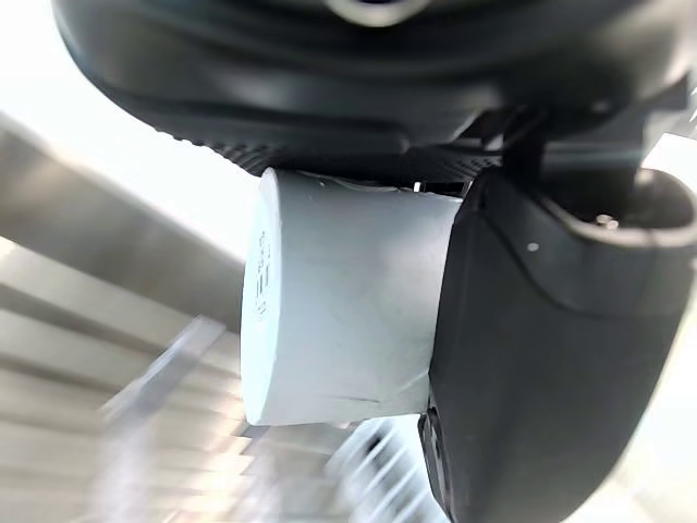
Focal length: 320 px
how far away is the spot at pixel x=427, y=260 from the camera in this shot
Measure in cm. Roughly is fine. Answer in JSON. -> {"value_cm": 8}
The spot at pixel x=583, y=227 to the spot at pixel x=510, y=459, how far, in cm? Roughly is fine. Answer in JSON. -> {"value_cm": 4}
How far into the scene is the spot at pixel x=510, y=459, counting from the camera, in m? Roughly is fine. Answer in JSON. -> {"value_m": 0.06}
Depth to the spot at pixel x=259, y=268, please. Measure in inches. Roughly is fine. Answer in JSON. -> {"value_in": 3}
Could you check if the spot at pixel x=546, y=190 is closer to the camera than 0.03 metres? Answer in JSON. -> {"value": false}
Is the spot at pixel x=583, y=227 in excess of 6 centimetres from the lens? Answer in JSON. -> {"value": false}
